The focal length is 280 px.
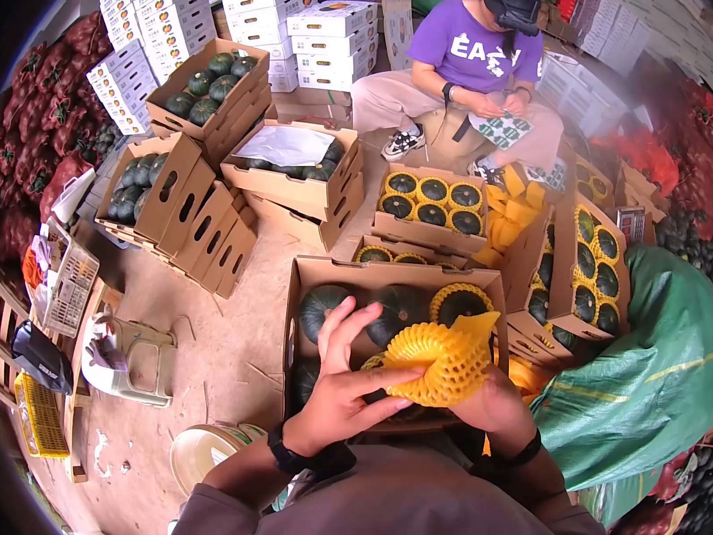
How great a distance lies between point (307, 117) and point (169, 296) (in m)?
1.030

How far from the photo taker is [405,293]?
0.430 meters

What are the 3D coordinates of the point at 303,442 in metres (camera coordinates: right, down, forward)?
(-0.057, 0.177, 0.235)

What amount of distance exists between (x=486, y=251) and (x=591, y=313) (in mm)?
461

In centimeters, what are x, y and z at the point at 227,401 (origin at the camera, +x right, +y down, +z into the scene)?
(-41.6, 41.9, 72.1)

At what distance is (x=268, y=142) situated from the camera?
728 mm

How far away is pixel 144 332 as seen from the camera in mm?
669

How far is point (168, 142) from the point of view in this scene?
0.514 m

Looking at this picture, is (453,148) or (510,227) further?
(453,148)

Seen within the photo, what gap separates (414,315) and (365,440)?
0.221m

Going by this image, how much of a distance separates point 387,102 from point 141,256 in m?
1.116

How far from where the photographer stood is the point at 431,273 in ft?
1.416

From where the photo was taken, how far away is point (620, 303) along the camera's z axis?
0.452 m

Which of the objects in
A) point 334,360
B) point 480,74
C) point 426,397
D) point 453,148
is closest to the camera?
point 426,397

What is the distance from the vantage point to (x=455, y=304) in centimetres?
43.6

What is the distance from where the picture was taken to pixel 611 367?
359mm

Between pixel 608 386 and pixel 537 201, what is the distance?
0.733 m

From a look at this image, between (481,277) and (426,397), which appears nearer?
(426,397)

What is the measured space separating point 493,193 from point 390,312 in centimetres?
72.0

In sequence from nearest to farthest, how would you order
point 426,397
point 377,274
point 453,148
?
point 426,397 → point 377,274 → point 453,148

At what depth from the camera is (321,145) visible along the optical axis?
0.725 m

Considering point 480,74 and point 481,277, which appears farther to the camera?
point 480,74

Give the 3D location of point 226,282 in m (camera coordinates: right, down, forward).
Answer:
(-0.434, 0.052, 0.838)
